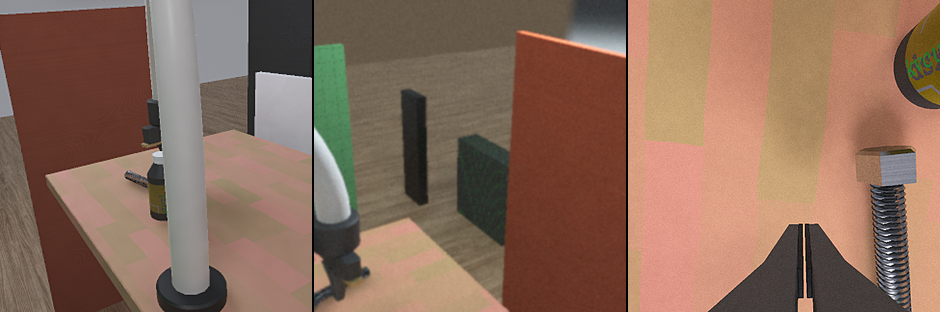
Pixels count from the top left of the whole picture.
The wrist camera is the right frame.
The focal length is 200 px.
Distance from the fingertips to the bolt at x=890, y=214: 5.2 centimeters.
